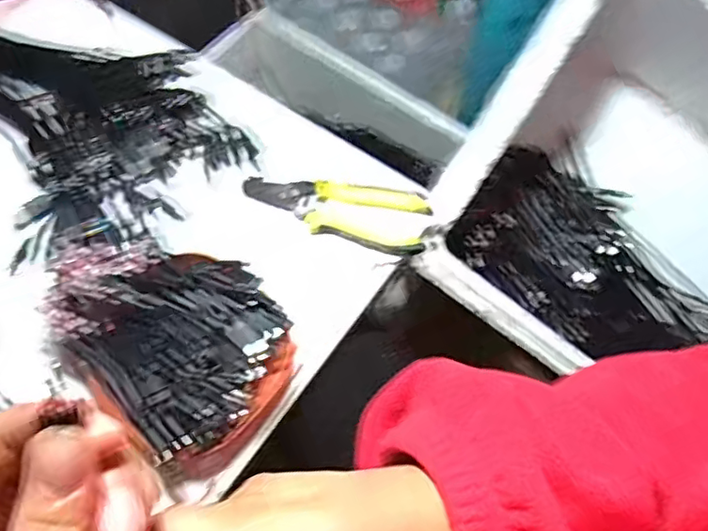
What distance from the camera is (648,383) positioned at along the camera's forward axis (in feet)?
1.01

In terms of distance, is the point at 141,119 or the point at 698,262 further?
the point at 698,262

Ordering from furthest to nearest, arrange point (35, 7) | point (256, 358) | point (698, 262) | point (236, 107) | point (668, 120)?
point (698, 262), point (668, 120), point (35, 7), point (236, 107), point (256, 358)

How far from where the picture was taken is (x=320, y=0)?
3.330 ft

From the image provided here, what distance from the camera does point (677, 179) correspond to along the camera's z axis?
754 mm

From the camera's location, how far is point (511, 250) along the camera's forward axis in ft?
1.97

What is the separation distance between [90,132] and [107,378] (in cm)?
23.8

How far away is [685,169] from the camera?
74.2 centimetres

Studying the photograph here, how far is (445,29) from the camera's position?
1029mm

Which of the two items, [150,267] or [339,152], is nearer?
[150,267]

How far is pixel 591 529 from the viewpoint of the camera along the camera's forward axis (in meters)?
0.25

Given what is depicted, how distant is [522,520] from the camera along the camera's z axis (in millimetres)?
231

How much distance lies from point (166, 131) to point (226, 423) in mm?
268

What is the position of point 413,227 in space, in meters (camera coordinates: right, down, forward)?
(0.049, -0.031, 0.493)

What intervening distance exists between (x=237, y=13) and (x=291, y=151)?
549mm

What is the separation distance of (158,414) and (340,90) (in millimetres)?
769

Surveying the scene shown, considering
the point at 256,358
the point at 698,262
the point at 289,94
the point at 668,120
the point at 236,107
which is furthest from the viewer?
the point at 289,94

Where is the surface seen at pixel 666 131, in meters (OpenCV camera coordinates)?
(0.378, -0.163, 0.722)

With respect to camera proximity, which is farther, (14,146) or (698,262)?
(698,262)

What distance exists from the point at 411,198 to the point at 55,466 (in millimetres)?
383

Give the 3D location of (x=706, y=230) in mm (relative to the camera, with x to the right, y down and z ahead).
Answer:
(453, -45, 772)

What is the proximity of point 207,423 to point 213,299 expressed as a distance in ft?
0.29

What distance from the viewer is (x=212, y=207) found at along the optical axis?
51.2 cm
